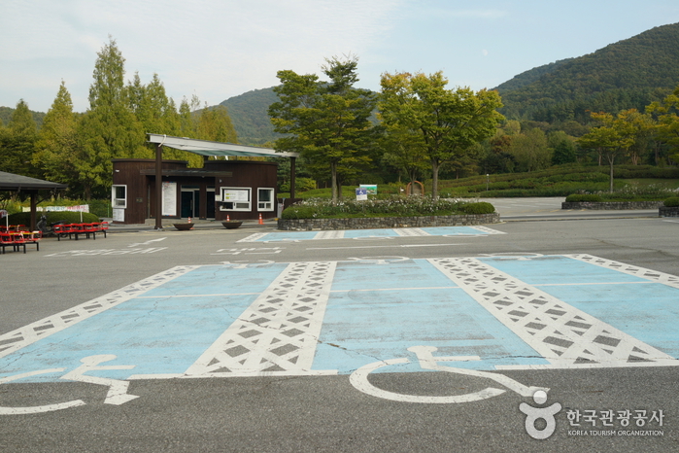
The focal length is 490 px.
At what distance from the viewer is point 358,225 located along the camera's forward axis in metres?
27.7

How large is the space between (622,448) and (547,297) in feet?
18.3

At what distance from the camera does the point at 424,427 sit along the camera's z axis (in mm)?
4008

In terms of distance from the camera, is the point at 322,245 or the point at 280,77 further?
the point at 280,77

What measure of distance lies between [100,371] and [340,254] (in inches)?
434

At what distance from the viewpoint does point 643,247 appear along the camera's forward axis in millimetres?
15797

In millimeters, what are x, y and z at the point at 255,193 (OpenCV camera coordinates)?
(-6251, -2435, 36875)

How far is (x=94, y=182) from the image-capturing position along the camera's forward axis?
5028cm

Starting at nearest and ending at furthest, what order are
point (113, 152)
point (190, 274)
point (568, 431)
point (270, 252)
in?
point (568, 431) < point (190, 274) < point (270, 252) < point (113, 152)

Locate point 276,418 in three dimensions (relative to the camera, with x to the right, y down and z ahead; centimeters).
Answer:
(-54, 164, 422)

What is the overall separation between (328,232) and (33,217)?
49.3ft

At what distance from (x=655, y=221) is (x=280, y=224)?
2044 cm

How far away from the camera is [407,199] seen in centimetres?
3006

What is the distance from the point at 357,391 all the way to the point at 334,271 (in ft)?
25.8

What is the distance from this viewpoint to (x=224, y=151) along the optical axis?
34812mm

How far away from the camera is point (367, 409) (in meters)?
4.34

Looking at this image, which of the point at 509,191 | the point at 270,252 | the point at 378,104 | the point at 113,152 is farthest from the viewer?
the point at 509,191

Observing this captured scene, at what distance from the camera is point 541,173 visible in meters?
79.1

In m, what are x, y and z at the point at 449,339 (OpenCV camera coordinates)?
(1.45, 1.49, 6.50)

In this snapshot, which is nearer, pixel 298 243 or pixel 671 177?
pixel 298 243

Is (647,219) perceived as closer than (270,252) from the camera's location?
No

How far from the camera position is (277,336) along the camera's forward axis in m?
6.86

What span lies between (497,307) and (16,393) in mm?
6825
